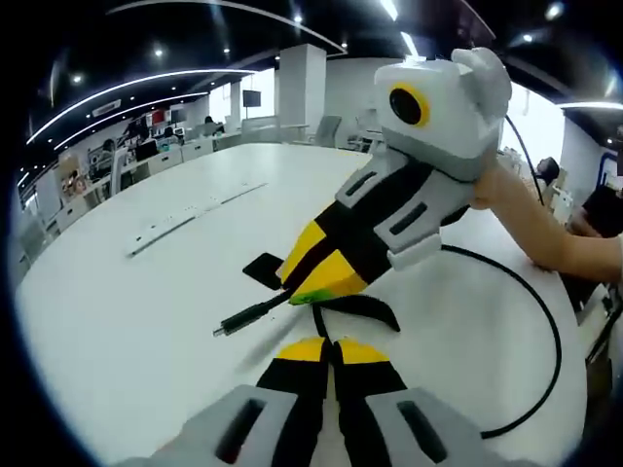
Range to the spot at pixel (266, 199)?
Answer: 12.5 inches.
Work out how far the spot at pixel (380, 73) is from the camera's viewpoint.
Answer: 3.5 inches.
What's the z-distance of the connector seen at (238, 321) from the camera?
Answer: 4.0 inches.
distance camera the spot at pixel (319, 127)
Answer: 85.0 inches.
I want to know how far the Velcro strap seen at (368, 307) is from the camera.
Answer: 5.8 inches.
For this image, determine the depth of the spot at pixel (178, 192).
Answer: 14.7 inches.
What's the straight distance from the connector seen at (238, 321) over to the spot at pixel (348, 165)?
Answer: 19.2 inches.
